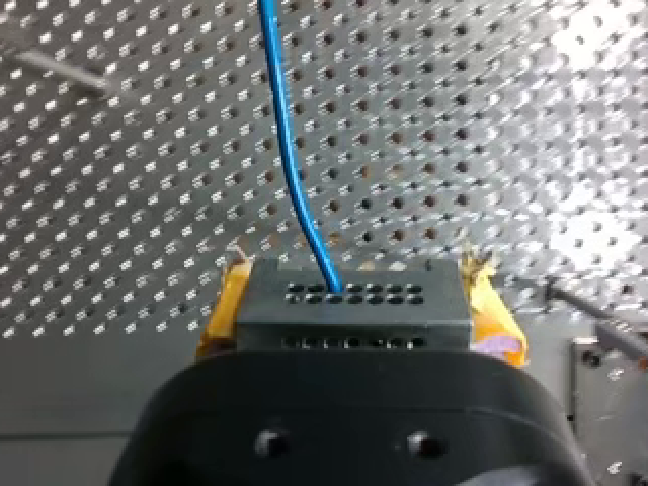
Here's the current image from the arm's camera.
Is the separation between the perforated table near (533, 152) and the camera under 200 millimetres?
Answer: Nope
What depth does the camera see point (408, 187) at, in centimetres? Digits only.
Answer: 39.3
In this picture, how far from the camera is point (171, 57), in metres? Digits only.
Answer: 0.398
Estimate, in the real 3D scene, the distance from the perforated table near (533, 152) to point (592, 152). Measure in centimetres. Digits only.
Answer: 3.6
